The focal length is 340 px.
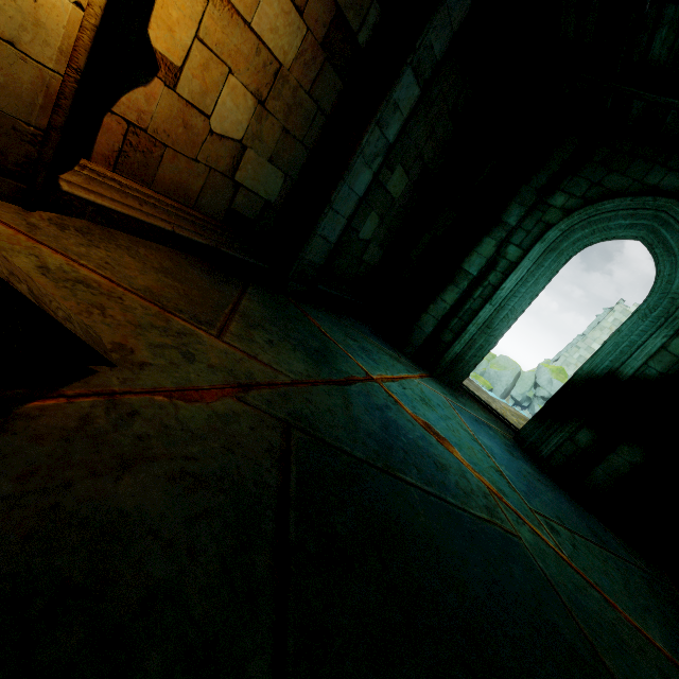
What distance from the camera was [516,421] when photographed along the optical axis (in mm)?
14133

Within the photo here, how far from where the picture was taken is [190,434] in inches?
67.6

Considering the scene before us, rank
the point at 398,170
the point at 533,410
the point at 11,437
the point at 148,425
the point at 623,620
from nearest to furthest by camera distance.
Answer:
the point at 11,437, the point at 148,425, the point at 623,620, the point at 398,170, the point at 533,410

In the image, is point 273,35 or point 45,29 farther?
point 273,35

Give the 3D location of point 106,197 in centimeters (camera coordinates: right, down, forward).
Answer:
(-215, -131, 314)

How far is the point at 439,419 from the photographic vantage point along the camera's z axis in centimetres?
448

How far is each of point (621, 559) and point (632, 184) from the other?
17.6 ft

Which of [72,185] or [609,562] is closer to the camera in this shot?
[72,185]

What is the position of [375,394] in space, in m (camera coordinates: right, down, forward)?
(0.40, 0.62, 3.83)

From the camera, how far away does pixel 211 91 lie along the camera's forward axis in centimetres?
351

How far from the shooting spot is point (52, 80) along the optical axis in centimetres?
236

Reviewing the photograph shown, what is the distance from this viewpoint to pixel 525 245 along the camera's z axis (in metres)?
6.01

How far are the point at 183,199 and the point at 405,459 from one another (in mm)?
3684

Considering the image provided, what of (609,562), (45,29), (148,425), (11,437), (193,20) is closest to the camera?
(11,437)

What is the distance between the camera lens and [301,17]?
3.75 metres

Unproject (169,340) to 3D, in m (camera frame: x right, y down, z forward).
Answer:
(-1.15, 0.00, 2.30)

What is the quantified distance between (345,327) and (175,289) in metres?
3.08

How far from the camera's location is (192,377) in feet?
6.96

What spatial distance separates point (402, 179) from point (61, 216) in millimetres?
5709

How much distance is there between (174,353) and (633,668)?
12.4ft

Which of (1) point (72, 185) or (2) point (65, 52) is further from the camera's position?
(1) point (72, 185)

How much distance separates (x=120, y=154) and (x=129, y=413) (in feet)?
9.54

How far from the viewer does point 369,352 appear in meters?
5.23
